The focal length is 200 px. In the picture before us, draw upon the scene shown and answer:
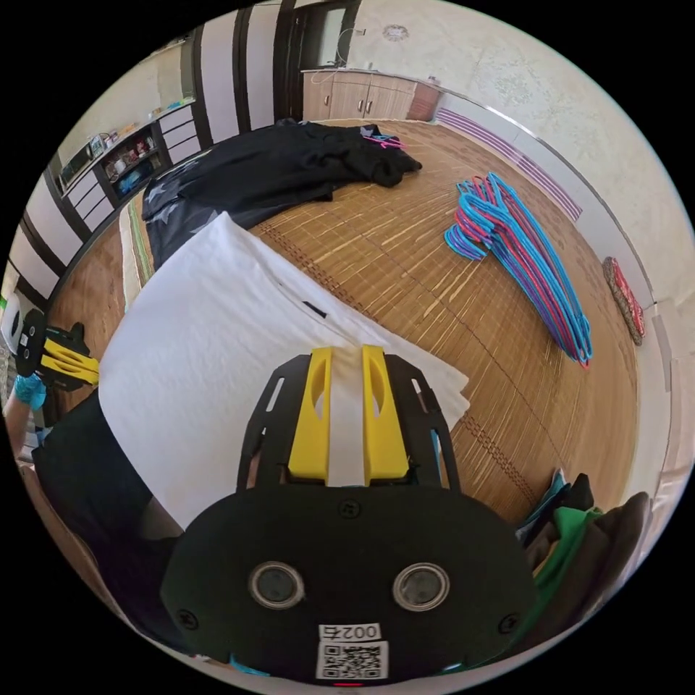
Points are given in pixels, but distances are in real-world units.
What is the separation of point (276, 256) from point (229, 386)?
15.0 cm

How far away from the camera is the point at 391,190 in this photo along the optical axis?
1.018 ft

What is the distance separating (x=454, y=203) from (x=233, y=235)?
436 millimetres

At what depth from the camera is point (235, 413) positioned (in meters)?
0.156

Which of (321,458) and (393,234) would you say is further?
(393,234)

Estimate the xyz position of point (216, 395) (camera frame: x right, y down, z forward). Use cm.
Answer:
(-11.9, 3.9, 15.7)

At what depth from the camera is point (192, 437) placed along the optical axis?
141mm

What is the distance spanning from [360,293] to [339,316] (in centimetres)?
4.5

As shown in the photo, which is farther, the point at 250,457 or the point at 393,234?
the point at 393,234

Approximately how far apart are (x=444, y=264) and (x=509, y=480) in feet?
1.018

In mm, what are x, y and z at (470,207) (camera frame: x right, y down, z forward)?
(156, -187, 197)

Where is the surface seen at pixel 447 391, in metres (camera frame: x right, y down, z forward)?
(0.102, 0.041, 0.195)

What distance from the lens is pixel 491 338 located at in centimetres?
23.6

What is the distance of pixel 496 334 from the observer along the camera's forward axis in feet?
0.785

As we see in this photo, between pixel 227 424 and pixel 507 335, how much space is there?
0.359m

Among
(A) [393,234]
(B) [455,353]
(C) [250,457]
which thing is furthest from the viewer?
(A) [393,234]

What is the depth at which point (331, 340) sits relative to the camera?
7.41 inches

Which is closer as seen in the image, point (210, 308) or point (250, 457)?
point (250, 457)

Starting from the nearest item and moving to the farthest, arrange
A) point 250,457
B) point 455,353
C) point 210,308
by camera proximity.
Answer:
1. point 250,457
2. point 210,308
3. point 455,353

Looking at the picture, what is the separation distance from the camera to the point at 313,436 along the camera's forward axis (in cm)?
6.9

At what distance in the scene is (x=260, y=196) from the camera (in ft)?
0.812

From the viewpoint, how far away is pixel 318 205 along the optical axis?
0.266 meters

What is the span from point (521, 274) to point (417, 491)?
0.392 meters
